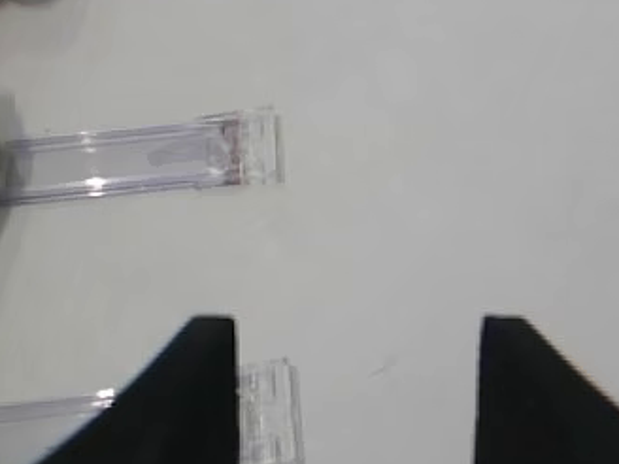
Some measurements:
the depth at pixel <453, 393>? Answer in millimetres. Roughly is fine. Maybe 326 millimetres.
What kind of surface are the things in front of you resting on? They are resting on a plain, smooth, whitish surface.
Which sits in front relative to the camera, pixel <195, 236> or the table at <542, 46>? Pixel <195, 236> is closest.
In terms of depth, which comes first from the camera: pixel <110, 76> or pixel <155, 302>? The nearer one is pixel <155, 302>.
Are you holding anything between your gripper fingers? No, nothing.
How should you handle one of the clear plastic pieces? Grip it gently by its sides, since thin clear plastic could crack or slip if squeezed too hard.
